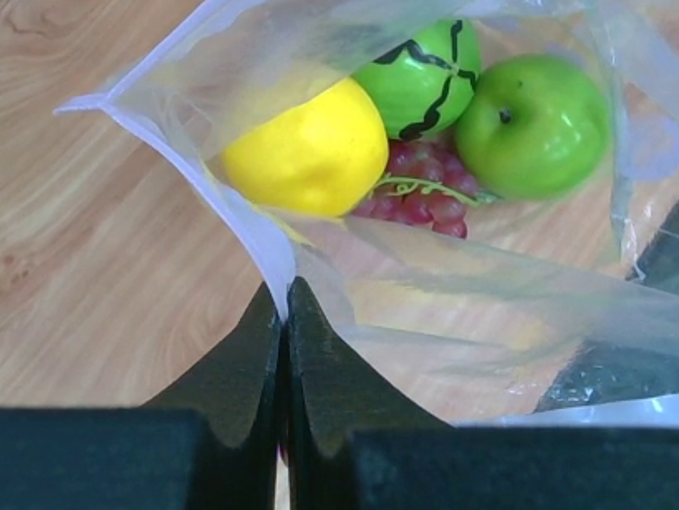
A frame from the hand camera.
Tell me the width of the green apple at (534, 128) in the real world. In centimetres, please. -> 8.0 centimetres.
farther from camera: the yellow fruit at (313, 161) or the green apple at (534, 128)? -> The green apple.
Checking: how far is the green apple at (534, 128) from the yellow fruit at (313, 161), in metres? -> 0.130 metres.
